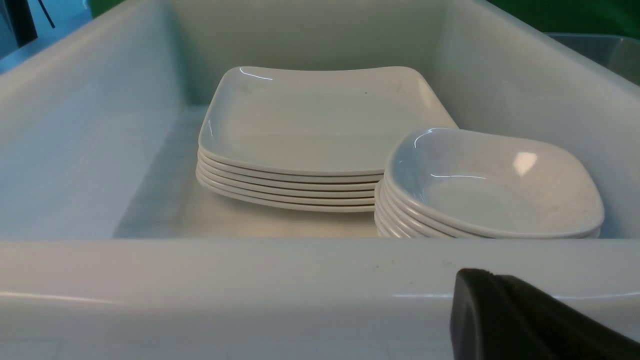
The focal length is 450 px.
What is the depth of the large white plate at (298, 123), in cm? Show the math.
Actual size ≈ 23.4 cm
Edges: (204, 121), (452, 120)
Apparent size = √((452 - 204)² + (121 - 120)²) = 248 px
Distance from the camera = focal length × actual size / apparent size = 450 × 23.4 / 248 = 42.5 cm
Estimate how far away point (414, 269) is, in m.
0.15
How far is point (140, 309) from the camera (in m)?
0.15
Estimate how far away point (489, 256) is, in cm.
15.8
